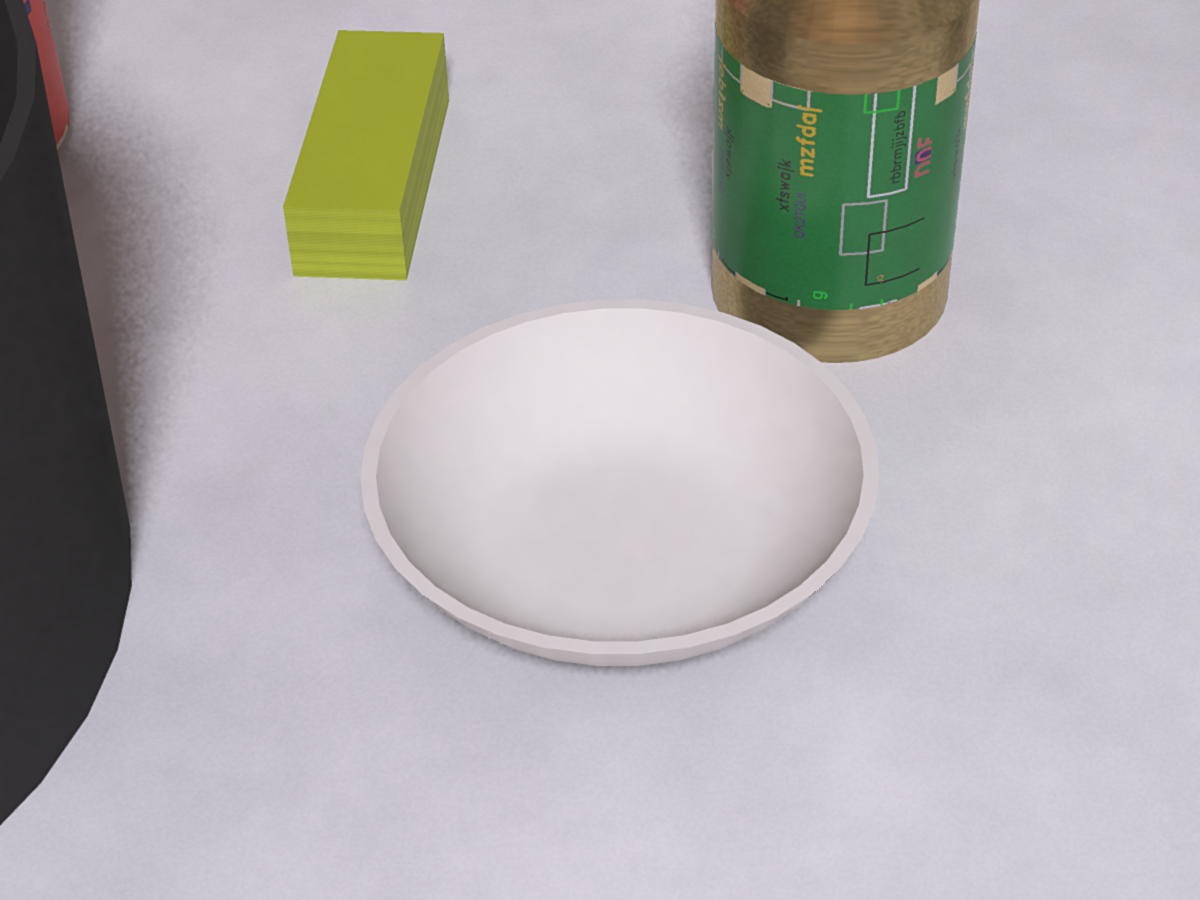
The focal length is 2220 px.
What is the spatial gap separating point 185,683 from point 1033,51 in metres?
0.286

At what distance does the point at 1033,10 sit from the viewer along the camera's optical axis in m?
0.591

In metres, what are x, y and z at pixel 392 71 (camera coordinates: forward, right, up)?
(0.540, -0.050, 0.092)

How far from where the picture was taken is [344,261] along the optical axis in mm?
509

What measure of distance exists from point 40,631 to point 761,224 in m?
0.173

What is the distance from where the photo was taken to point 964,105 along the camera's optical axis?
0.460 m

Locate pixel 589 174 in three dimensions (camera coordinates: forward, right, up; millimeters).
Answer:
(541, -3, 67)

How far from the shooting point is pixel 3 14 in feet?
1.289

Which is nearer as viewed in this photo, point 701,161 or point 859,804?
point 859,804

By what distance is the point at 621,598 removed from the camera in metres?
0.431

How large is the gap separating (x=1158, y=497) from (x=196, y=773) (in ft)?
0.656

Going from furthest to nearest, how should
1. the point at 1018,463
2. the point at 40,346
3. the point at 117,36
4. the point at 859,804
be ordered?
the point at 117,36 → the point at 1018,463 → the point at 859,804 → the point at 40,346

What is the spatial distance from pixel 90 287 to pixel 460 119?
4.14 inches

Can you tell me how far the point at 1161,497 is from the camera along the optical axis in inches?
17.86

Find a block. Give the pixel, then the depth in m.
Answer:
[368,156], 0.514 m

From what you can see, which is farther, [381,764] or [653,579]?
[653,579]

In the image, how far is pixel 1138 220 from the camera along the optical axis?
1.714 feet

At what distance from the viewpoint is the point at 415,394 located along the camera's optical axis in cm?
44.6
